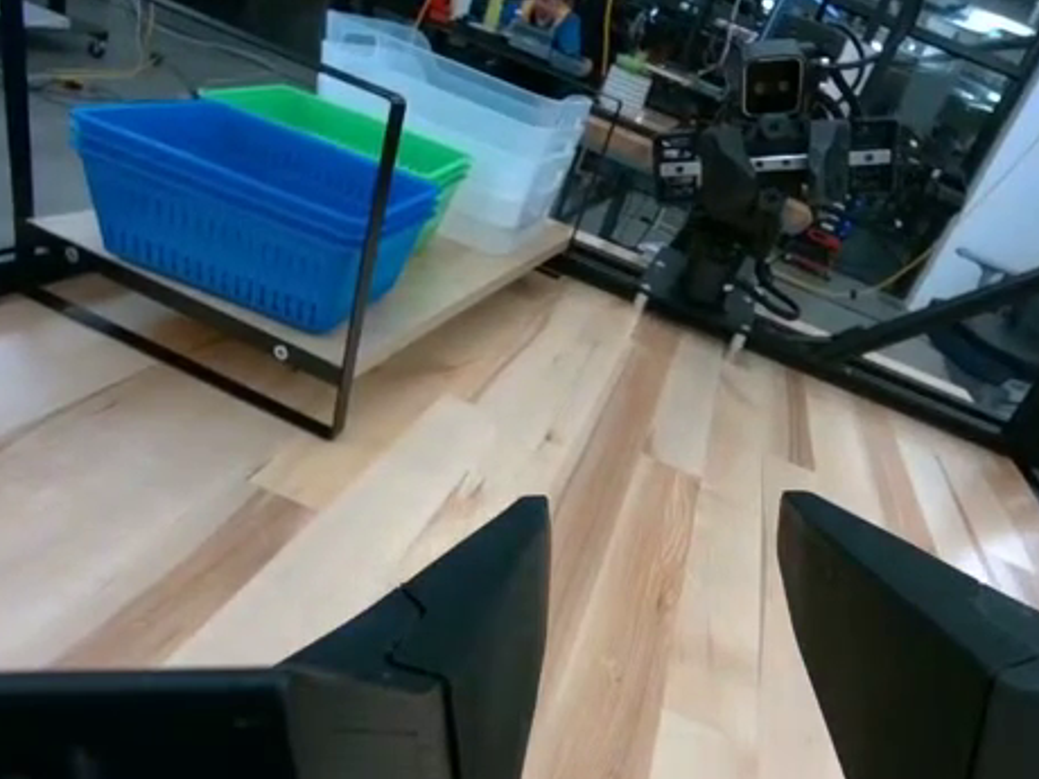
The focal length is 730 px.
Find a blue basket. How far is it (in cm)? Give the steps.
Location: (231, 197)
Opposite edges: (77, 149), (359, 252)
Apparent size = √((359 − 77)² + (252 − 149)²) = 300 px
True size ≈ 14.4 cm
Depth = focal length × true size ÷ apparent size = 730 × 14.4 ÷ 300 = 35.0 cm
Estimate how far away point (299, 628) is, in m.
0.282
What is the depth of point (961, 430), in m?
0.765
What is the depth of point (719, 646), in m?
0.356
